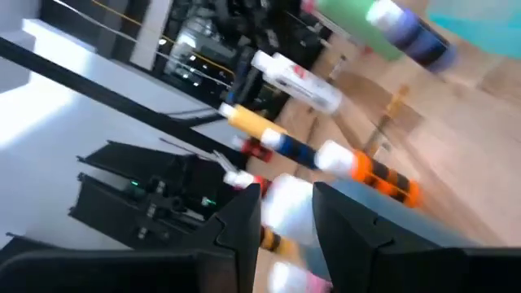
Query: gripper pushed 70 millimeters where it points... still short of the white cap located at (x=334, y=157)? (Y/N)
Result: Y
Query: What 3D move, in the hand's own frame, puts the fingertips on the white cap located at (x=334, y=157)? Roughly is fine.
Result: right: 46 millimeters, down: 30 millimeters, forward: 106 millimeters
